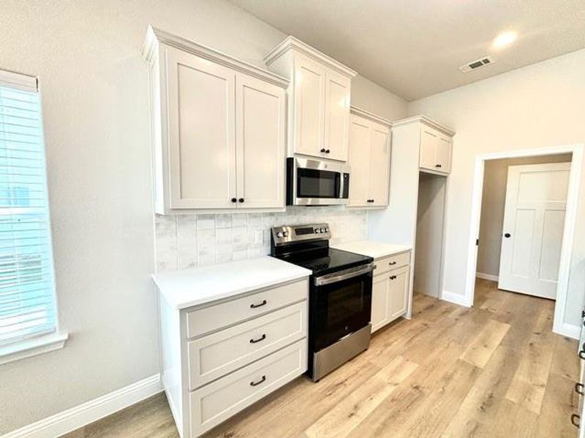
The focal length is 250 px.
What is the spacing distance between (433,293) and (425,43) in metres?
3.32

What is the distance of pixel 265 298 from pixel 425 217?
3.28 m

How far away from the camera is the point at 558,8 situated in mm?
2016

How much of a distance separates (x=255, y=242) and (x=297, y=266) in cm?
48

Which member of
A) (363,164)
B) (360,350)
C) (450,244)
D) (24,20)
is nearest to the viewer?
(24,20)

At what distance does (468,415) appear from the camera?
1729mm

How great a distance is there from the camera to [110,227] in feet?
5.42

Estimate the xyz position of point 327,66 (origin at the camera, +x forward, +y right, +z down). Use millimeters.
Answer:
(2191, 312, -1346)

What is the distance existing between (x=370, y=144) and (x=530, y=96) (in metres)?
1.99

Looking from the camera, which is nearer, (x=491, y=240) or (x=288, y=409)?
(x=288, y=409)

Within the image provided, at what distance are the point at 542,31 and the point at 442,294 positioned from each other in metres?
3.21

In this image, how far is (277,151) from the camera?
6.64ft

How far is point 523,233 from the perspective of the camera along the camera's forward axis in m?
3.96

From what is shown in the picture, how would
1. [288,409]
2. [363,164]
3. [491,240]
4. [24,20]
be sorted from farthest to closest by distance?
[491,240] → [363,164] → [288,409] → [24,20]

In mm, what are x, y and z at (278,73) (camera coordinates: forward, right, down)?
(2123, -121, -1241)

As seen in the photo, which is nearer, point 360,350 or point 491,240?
point 360,350

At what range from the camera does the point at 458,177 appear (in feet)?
11.7

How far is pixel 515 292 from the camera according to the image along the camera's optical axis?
13.3 ft

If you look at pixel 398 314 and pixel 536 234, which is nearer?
pixel 398 314

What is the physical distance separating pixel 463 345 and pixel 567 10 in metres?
3.09

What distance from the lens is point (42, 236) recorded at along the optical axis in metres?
1.47

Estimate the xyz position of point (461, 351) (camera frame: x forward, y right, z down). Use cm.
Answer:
(247, 167, 131)

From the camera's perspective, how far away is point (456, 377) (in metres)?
2.11
